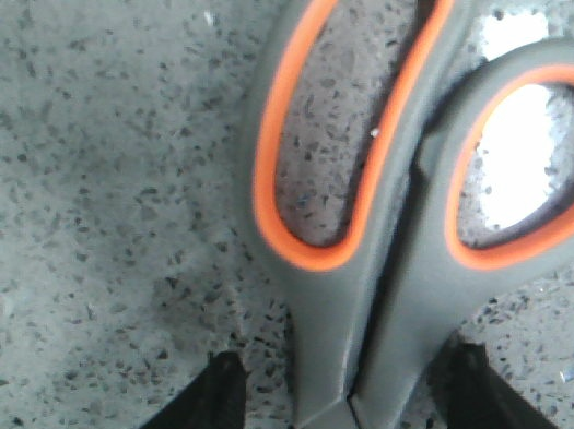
Which way should you move, and how far in each direction, so you point directly at the whole scissors at 348,403? A rough figure will do. Tell me briefly.
Move 0 mm to the left and 6 mm down.
How far does the camera sit from the whole scissors at 348,403? A rough figure will do. Tell me briefly.
Approximately 123 mm.
